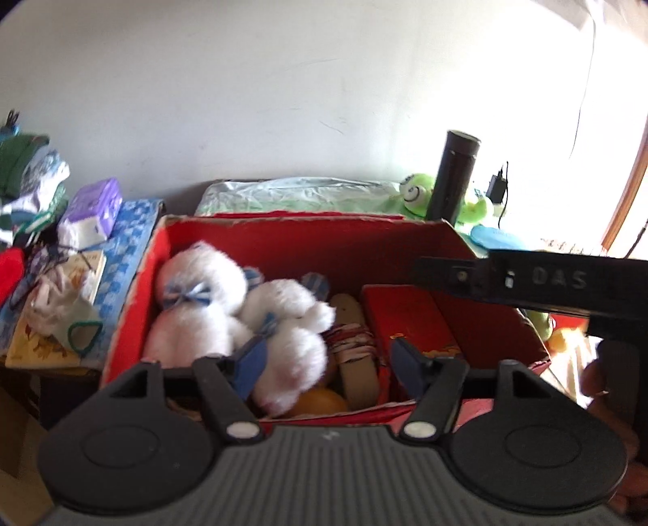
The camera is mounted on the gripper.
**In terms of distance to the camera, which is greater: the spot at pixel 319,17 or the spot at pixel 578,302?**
spot at pixel 319,17

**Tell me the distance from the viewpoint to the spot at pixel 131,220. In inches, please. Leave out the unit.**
18

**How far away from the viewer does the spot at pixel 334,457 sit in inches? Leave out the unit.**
2

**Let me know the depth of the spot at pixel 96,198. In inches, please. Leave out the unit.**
16

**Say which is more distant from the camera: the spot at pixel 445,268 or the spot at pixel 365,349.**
spot at pixel 365,349

